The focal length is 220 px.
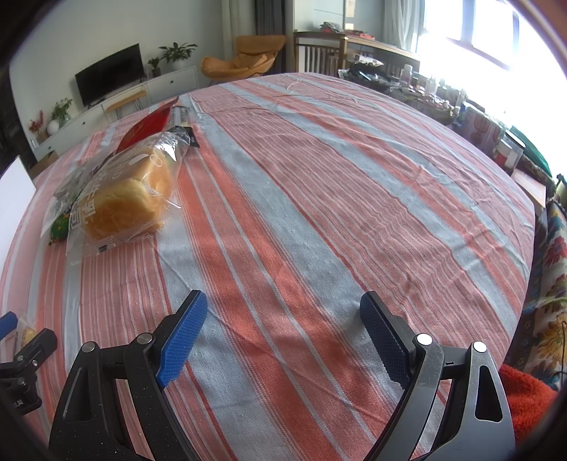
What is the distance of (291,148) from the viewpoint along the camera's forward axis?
223mm

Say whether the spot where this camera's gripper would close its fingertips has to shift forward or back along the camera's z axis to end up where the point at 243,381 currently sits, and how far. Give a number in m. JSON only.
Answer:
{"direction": "back", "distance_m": 0.038}

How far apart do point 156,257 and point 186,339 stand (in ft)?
0.26

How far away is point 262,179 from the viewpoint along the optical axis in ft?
0.62

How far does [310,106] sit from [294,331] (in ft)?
1.11

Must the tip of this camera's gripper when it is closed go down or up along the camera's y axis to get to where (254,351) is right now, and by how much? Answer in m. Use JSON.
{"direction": "down", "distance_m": 0.024}

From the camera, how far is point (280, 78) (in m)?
0.49

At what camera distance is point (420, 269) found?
0.13m

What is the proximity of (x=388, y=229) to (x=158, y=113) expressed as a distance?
24.9 centimetres

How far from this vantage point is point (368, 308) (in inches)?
3.89

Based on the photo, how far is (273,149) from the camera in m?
0.22

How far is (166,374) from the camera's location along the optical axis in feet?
0.19

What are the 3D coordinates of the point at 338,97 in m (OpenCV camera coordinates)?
(0.116, -0.272, 0.362)

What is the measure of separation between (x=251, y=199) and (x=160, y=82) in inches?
107.83

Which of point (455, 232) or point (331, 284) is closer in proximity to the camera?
point (331, 284)

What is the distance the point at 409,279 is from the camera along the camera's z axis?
0.406 ft

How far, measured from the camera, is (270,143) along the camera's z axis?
0.23 metres

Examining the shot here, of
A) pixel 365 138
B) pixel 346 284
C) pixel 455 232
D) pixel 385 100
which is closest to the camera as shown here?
pixel 346 284

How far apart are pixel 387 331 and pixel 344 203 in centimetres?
11.3

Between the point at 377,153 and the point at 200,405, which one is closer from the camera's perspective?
the point at 200,405

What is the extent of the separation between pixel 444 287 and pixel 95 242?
254mm

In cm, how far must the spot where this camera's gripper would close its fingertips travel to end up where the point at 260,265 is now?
2.2

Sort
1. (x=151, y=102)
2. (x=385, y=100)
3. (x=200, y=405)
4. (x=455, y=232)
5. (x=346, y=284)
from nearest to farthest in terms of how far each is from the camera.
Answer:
(x=200, y=405) < (x=346, y=284) < (x=455, y=232) < (x=385, y=100) < (x=151, y=102)

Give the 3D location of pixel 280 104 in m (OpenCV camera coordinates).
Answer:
(0.001, -0.217, 0.322)

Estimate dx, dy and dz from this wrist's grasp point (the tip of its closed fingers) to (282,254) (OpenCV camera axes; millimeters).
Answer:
(0, -24, 10)

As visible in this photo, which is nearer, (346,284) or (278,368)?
(278,368)

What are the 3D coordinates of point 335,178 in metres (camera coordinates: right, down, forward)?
(0.050, -0.050, 0.189)
